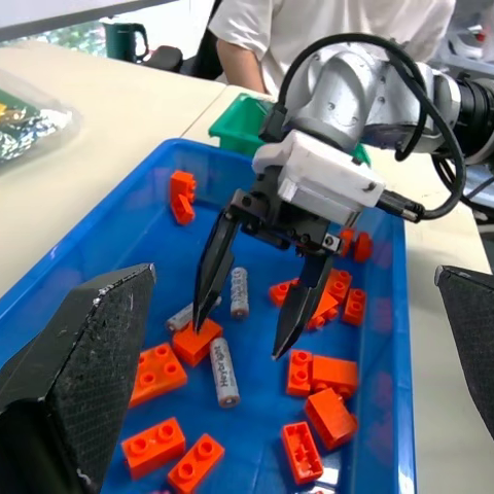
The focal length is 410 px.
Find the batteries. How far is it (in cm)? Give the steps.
Pixel: (224, 371)
Opposite edges: (217, 339), (230, 407)
Size in the image = sqrt((230 - 217)^2 + (407 - 339)^2) = 69 px
Real size ≈ 4.4 cm
Distance from the camera = focal length * real size / size in the image = 410 * 4.4 / 69 = 26.1 cm
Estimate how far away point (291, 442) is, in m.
0.233
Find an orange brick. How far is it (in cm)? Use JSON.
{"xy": [197, 341], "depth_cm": 26.8}
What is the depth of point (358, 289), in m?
0.333
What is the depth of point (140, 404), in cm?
24.3
